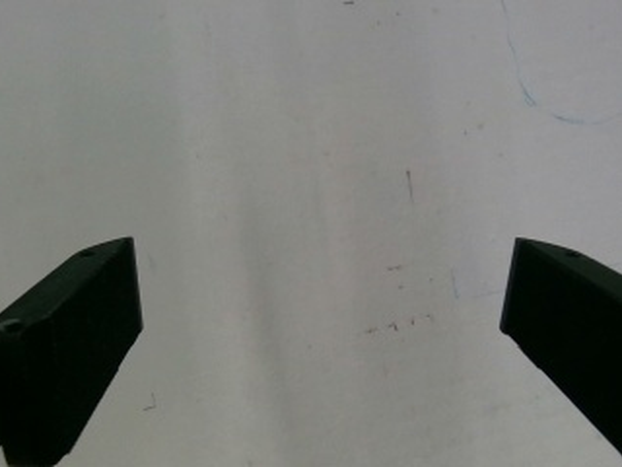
In three-dimensional space, how far apart are the surface at <488, 74> and the surface at <483, 20>? (Unit: centimeters)
About 2.6 cm, straight-line.

In three-dimensional space, how far apart are the surface at <278, 26> and the surface at <321, 273>? (Unit: centimeters)
My estimate is 11.6 cm.

Estimate, in the real 3D scene, the distance from the surface at <278, 327> to the surface at <473, 209>. (Unit: centimeters)
Just about 10.8 cm.

Guess how far the surface at <488, 74> is from the lens. (Unit: centimeters)
Around 20.9 cm.

Distance of the surface at <278, 26> from the lens? (Unit: centimeters)
Somewhere near 19.5 cm.

